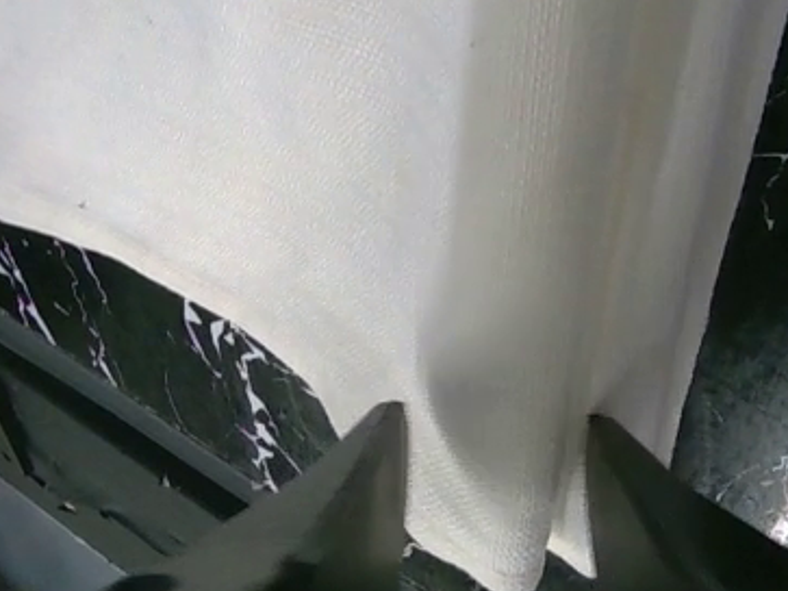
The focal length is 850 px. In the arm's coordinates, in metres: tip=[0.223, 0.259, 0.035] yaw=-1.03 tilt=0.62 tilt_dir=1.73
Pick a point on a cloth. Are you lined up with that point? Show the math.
Cloth: pixel (391, 70)
Where the gripper would land if lowered vertically: (489, 430)
Error right in the image ~ -0.031 m
Error up in the image ~ 0.053 m
Image right, in the arm's axes = (cos(yaw), sin(yaw)) = (cos(-1.03), sin(-1.03)) = (0.515, -0.857)
Image up, in the arm's axes = (-sin(yaw), cos(yaw)) = (0.857, 0.515)
Move = error right * image right + error up * image up = -0.031 * (0.515, -0.857) + 0.053 * (0.857, 0.515) = (0.029, 0.054) m
Target = tip + move = (0.223, 0.259) + (0.029, 0.054) = (0.252, 0.313) m
Distance to move = sqrt(0.029**2 + 0.054**2) = 0.061 m
Lined up (within 0.02 m)? 0.061 >= 0.02, so no
